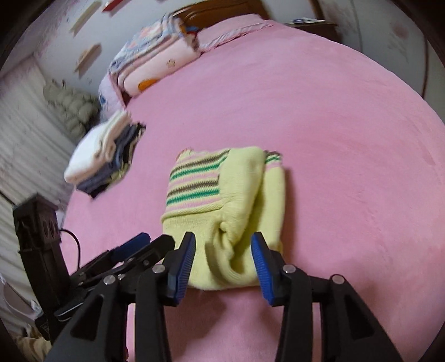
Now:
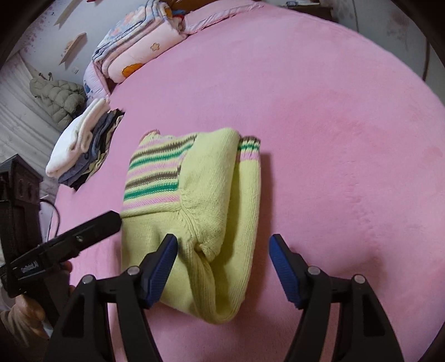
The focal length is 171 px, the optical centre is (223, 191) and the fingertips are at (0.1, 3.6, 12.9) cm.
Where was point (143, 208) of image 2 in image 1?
[187, 209]
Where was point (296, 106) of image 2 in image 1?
[311, 125]
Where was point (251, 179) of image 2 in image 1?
[276, 187]
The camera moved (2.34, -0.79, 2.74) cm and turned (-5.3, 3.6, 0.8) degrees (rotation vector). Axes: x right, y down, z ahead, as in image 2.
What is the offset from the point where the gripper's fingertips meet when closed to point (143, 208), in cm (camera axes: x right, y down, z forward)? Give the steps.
Same point in image 1: (187, 209)
Lens distortion: too large to triangulate
Estimated depth ≈ 15.1 cm
Right of the camera ≈ -7.8 cm
Down from the camera ≈ 1.6 cm
From the fingertips = (right, down, depth) - fingertips = (-7.8, 1.6, 15.1) - (0.1, 3.6, 12.9) = (-7.9, -2.0, 2.2) cm
Would the fingertips close on that exact spot? no
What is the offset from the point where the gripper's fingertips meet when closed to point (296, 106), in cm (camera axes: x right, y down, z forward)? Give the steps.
Same point in image 1: (311, 125)
Lens distortion: too large to triangulate
Estimated depth ≈ 19.7 cm
Right of the camera ≈ 9.9 cm
Down from the camera ≈ -11.5 cm
From the fingertips = (right, down, depth) - fingertips = (9.9, -11.5, 19.7) - (0.1, 3.6, 12.9) = (9.8, -15.1, 6.8) cm
Would the fingertips close on that exact spot? no
